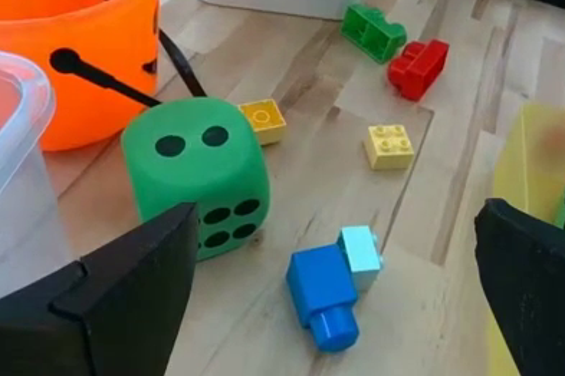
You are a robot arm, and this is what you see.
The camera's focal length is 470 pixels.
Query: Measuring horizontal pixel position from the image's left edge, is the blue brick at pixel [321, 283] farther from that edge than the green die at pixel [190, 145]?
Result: Yes.
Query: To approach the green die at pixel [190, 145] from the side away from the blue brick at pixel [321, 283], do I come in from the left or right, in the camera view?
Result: Left.
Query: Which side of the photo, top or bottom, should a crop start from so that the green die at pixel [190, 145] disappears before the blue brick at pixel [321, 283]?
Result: Top.
